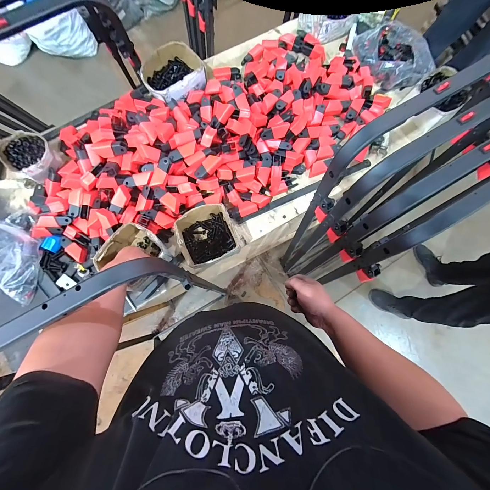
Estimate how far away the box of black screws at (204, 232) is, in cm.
63.3
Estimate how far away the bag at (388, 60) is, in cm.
77.5
